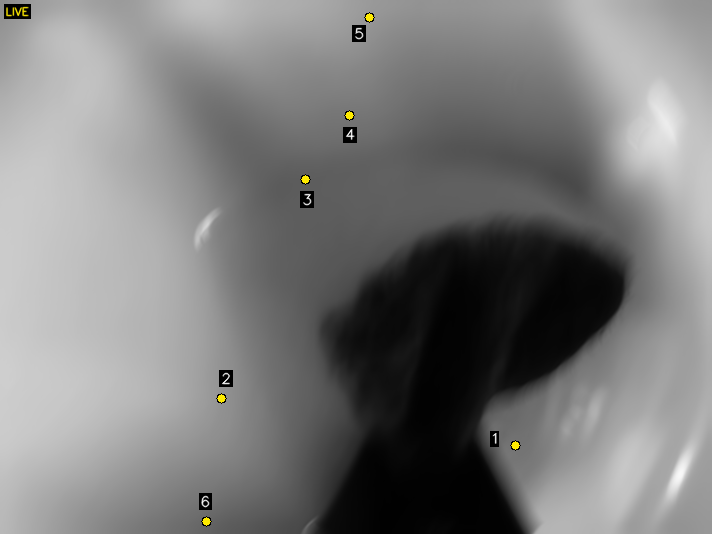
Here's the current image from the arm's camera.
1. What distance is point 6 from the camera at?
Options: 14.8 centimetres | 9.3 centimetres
9.3 centimetres
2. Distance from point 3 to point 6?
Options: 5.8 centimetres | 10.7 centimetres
5.8 centimetres
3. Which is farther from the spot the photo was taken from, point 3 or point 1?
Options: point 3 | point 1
point 1
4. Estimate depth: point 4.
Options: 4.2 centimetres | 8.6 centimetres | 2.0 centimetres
8.6 centimetres
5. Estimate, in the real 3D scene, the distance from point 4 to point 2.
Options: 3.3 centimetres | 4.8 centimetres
4.8 centimetres
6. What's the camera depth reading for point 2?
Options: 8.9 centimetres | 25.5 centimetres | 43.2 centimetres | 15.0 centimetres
8.9 centimetres
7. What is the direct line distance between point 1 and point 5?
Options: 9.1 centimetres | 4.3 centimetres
9.1 centimetres
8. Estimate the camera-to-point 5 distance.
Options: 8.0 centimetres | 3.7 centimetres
8.0 centimetres
